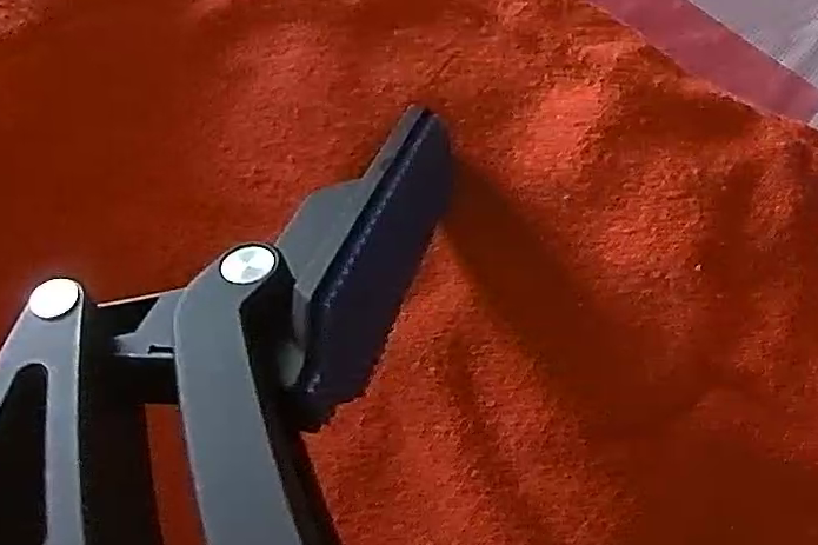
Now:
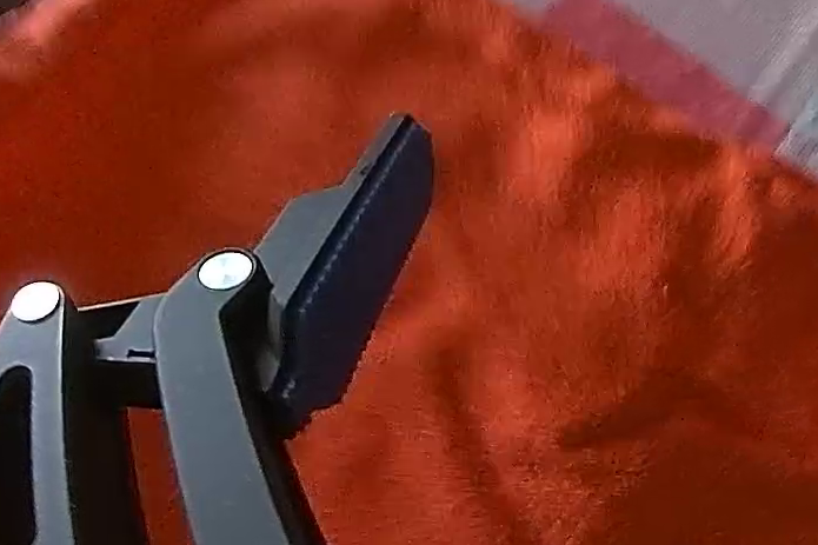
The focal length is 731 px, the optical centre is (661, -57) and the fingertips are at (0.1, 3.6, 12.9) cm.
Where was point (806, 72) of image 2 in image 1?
out of view
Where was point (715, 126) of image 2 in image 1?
[747, 94]
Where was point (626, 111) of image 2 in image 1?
[654, 78]
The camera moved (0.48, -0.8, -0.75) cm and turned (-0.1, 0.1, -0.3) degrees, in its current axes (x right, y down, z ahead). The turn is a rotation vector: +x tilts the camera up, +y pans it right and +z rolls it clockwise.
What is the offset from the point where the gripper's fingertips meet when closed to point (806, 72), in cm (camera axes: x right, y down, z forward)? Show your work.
In image 1: out of view, so can't triangulate
Depth by eye ≈ 15.0 cm
Right of the camera = (x - centre x) · depth / focal length = (806 - 661) · 15.0 / 731 = 3.0 cm
Down from the camera = (y - centre y) · depth / focal length = (72 - (-57)) · 15.0 / 731 = 2.6 cm
Offset = (right, down, depth) - fingertips = (3.0, 2.6, 15.0) - (0.1, 3.6, 12.9) = (2.9, -1.0, 2.1) cm
Between the fingers? no
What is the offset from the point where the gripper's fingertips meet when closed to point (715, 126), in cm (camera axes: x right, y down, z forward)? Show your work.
In image 1: (747, 94)
Lens distortion: small
With the camera's turn undone = (747, 94) rotated by (0.1, -0.1, 0.3) degrees = (745, 93)
Shift in y = 93 - 126 = -33 px
Pixels from centre = 93 - (-57) = 150 px
Depth = (focal length · move down - pixels from centre · move ahead) / shift = (731 · (-0.8) - 150 · (-0.75)) / (-33) = (-584.8 - (-112.5)) / (-33) = -472.3 / (-33) = 14.3 cm
Right of the camera = (x - centre x) · depth / focal length = (715 - 661) · 14.3 / 731 = 1.1 cm
Down from the camera = (y - centre y) · depth / focal length = (126 - (-57)) · 14.3 / 731 = 3.6 cm
Offset = (right, down, depth) - fingertips = (1.1, 3.6, 14.3) - (0.1, 3.6, 12.9) = (1.0, 0.0, 1.4) cm
Between the fingers? maybe
